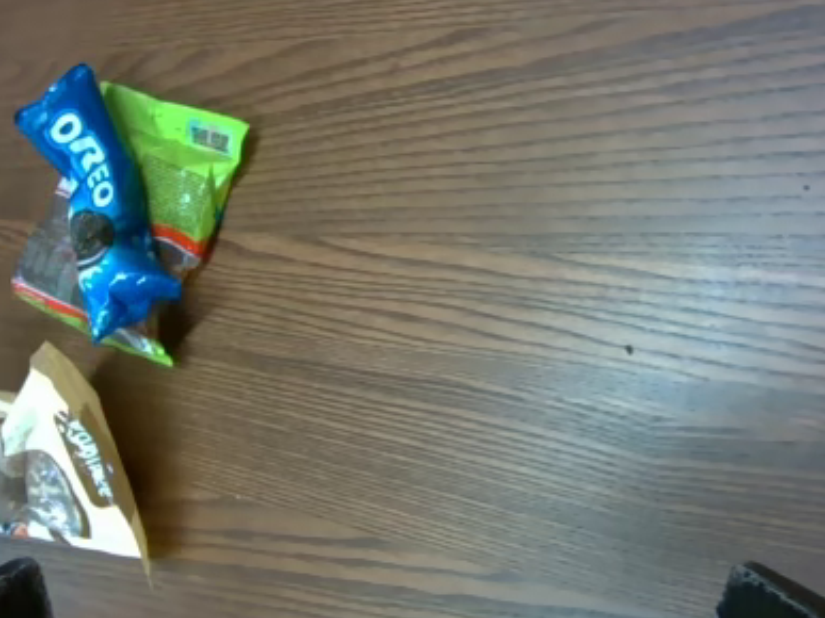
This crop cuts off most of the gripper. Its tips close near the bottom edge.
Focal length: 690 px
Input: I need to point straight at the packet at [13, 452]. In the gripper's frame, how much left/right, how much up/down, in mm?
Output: The gripper should go 228 mm to the left and 166 mm down.
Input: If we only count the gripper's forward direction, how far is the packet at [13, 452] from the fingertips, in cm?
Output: 28.5 cm more.
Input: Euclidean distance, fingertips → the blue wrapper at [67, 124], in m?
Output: approx 0.401 m
